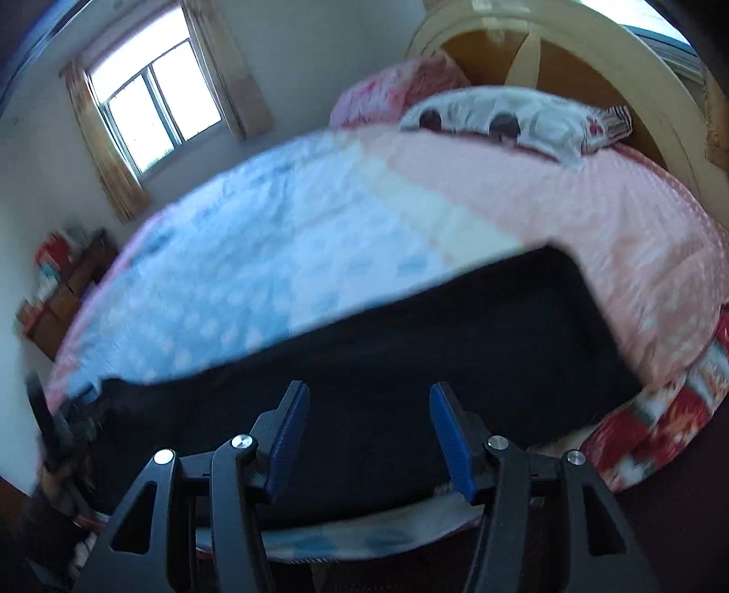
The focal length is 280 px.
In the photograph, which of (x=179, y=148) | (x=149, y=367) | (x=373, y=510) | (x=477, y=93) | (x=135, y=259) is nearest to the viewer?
(x=373, y=510)

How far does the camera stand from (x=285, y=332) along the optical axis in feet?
0.82

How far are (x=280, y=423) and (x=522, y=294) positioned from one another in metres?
0.15

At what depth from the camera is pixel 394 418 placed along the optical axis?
0.15m

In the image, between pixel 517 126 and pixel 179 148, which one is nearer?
pixel 517 126

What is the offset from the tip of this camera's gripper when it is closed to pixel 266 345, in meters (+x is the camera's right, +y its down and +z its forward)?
(-0.092, -0.008, 0.112)

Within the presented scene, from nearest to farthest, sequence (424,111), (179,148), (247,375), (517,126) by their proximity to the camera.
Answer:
(247,375)
(517,126)
(424,111)
(179,148)

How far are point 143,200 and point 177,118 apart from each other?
757mm

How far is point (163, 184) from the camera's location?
173.7 centimetres

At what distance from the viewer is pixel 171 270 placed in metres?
0.53

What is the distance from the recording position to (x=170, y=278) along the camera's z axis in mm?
501

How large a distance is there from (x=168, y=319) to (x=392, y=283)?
1.269 ft

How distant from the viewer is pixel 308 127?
1.83 m

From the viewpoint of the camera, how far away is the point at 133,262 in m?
0.75

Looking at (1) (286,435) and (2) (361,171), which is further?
(2) (361,171)

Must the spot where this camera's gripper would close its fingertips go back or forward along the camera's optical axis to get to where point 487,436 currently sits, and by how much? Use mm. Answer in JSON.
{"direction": "back", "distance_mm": 58}

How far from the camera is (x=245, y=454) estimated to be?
6.6 cm

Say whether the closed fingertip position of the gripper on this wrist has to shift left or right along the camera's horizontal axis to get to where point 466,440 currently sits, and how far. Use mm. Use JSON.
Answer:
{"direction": "right", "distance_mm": 28}

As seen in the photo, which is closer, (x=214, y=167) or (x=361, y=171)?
(x=361, y=171)

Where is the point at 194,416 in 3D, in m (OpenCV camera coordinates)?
(-0.167, 0.099, 0.221)

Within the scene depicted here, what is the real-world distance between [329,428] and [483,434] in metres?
0.11

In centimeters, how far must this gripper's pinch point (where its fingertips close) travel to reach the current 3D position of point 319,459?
6.0

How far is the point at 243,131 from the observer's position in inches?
63.53

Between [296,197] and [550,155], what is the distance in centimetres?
50.8

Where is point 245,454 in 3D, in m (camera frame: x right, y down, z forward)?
(-0.034, 0.039, 0.066)

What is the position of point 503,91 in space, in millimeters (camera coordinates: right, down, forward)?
(299, -487, 412)

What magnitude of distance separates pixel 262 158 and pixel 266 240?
95.6cm
